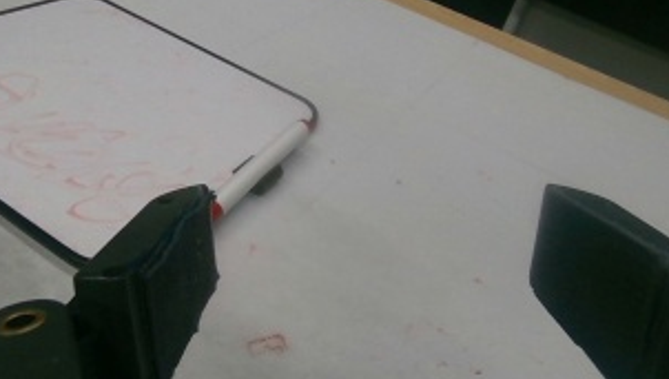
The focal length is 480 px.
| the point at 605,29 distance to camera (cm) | 149.3 |
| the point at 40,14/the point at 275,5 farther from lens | point at 275,5 |
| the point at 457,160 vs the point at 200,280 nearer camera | point at 200,280 |
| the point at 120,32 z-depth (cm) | 30.9 |
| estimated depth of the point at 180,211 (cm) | 8.5 |
